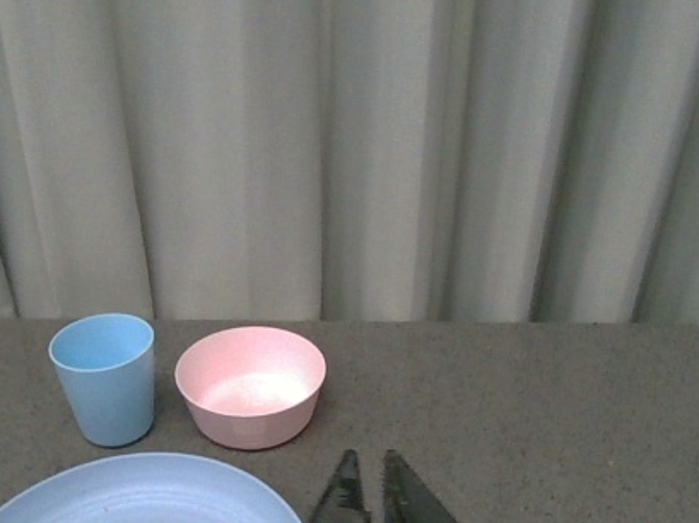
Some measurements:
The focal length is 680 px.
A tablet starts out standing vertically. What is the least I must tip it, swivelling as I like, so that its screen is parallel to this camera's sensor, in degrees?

26 degrees

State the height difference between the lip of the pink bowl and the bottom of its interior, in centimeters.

4 cm

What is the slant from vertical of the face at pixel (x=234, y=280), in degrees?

4 degrees

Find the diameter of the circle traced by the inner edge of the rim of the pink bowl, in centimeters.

12 cm

